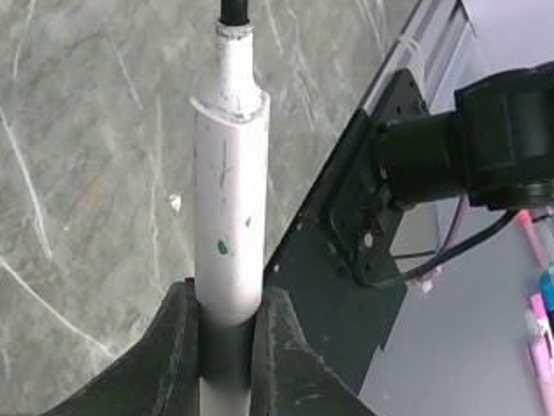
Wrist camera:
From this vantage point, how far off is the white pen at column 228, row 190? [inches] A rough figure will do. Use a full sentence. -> Seen from the camera, the white pen at column 228, row 190 lies at a depth of 4 inches.
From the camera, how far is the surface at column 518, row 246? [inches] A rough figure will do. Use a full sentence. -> Looking through the camera, the surface at column 518, row 246 is about 30 inches away.
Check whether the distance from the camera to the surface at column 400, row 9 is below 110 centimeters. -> yes
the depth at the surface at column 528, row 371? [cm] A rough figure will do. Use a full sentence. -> The camera sees the surface at column 528, row 371 at a depth of 73 centimeters.
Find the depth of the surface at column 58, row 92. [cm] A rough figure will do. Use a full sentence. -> The z-distance from the camera to the surface at column 58, row 92 is 31 centimeters.
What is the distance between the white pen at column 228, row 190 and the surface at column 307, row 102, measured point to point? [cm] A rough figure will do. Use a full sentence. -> Measured point to point, the white pen at column 228, row 190 and the surface at column 307, row 102 are 36 centimeters apart.
